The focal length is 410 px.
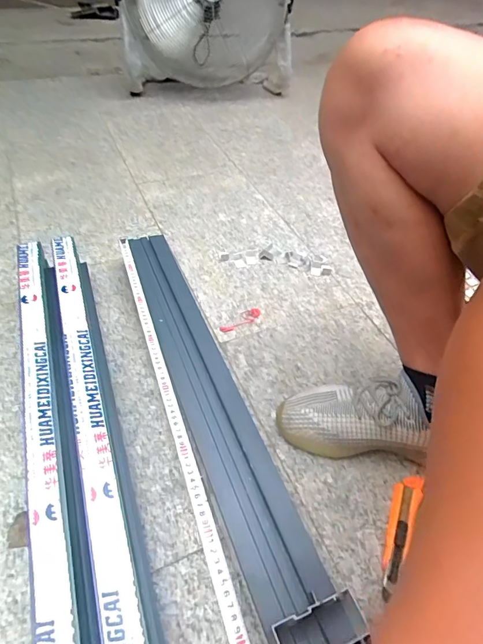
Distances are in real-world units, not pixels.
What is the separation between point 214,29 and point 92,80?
22.06 inches

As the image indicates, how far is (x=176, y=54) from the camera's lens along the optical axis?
1.722 m

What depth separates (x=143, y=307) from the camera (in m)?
0.695

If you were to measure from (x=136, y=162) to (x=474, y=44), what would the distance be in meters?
1.001

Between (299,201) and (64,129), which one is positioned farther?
(64,129)

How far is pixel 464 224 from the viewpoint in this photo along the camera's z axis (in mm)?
412

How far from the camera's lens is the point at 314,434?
58.5cm

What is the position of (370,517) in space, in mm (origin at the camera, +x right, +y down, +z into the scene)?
(171, 260, 549)

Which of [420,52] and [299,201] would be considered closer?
[420,52]

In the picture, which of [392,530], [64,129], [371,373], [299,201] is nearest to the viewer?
[392,530]

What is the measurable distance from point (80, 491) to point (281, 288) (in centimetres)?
53.6

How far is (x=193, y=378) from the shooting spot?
0.604 metres

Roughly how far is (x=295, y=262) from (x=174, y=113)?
920mm

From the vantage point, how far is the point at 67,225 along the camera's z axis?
99.4 cm

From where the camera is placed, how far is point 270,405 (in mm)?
661

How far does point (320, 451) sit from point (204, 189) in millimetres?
786

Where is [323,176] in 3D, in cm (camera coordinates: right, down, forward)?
(23.9, -42.2, 120.3)

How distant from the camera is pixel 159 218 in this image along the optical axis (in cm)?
100.4

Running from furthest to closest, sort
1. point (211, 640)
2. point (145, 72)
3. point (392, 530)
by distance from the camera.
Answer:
point (145, 72) → point (392, 530) → point (211, 640)

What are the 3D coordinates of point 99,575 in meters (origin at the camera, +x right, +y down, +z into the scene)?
(-0.143, 0.255, 0.416)

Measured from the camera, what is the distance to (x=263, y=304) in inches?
32.34

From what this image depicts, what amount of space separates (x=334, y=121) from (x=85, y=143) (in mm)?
1092
